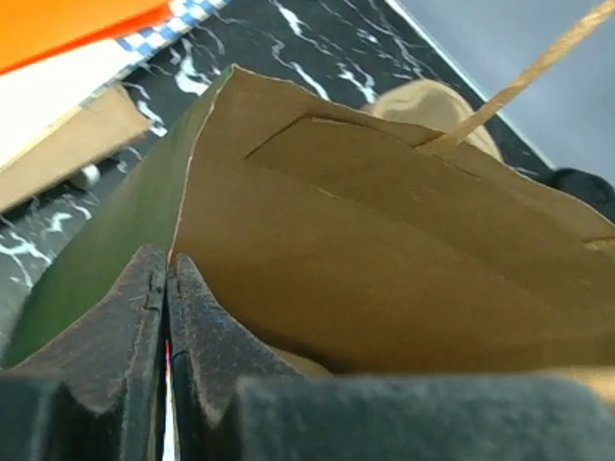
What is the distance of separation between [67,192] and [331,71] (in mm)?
268

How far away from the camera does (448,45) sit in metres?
0.67

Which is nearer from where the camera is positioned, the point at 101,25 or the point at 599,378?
the point at 599,378

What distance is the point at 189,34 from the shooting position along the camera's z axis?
0.51 m

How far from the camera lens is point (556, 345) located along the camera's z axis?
303 mm

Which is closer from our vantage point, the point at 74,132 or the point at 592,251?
the point at 592,251

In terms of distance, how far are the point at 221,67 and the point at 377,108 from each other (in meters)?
0.13

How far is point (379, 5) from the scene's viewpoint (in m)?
0.63

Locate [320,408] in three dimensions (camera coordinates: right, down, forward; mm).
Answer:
(0, 9, 34)

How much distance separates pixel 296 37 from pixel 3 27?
27.0 cm

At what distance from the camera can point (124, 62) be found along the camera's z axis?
40.5cm

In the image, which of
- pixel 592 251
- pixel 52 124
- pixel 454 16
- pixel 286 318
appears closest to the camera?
pixel 592 251

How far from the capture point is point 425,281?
27.8cm

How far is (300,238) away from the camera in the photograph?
0.842ft

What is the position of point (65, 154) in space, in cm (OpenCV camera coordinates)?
(-15.0, -4.7, 37.6)

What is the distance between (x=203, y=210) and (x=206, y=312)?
138 mm

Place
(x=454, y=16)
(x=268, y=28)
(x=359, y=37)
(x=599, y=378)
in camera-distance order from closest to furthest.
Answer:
(x=599, y=378) < (x=268, y=28) < (x=359, y=37) < (x=454, y=16)

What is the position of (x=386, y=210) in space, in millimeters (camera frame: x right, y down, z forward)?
(26, -7, 237)

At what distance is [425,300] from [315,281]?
47 millimetres

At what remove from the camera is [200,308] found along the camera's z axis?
0.343ft

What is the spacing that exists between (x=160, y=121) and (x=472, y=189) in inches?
11.84

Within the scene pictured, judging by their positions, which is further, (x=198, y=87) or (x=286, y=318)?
(x=198, y=87)

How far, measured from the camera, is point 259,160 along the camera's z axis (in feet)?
0.70
